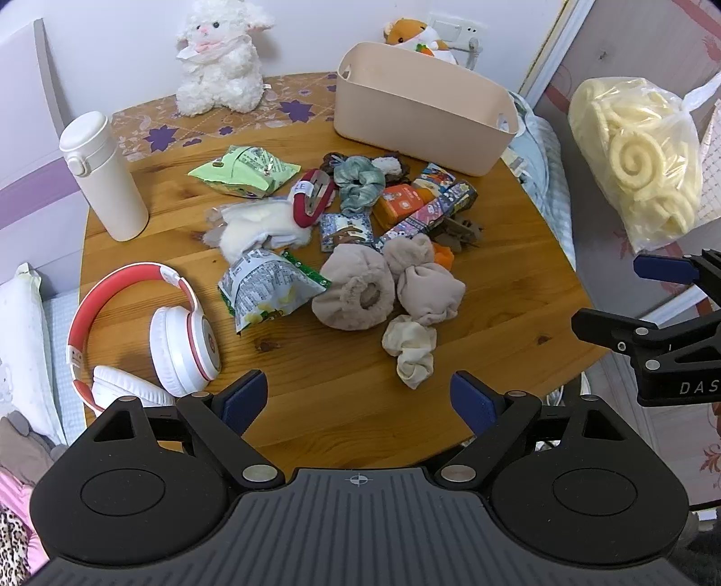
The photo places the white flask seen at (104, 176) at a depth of 24.9 centimeters.
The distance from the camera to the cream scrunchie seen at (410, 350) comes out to 32.9 centimeters.
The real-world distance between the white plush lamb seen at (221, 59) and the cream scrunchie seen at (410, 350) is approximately 54.3 centimeters.
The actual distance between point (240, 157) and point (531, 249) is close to 43.6 centimeters.
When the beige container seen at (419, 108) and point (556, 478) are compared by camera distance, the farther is the beige container seen at (419, 108).
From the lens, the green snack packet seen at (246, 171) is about 37.1 centimeters away.
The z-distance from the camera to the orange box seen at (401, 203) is 40.4 centimeters.
